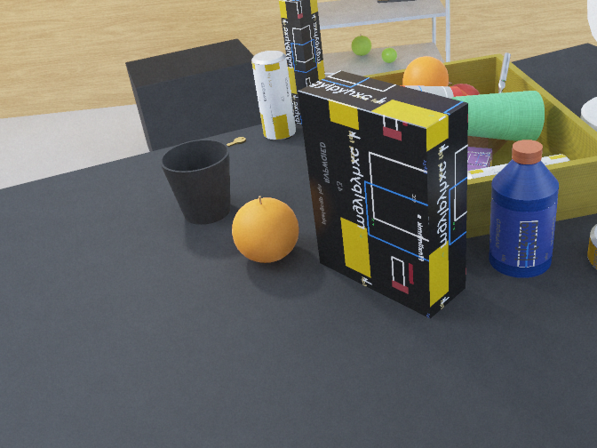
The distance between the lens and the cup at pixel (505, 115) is 89.8 centimetres.
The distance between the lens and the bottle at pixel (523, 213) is 70.5 centimetres.
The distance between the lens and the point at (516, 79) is 104.1 centimetres.
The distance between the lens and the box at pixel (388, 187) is 66.5 centimetres.
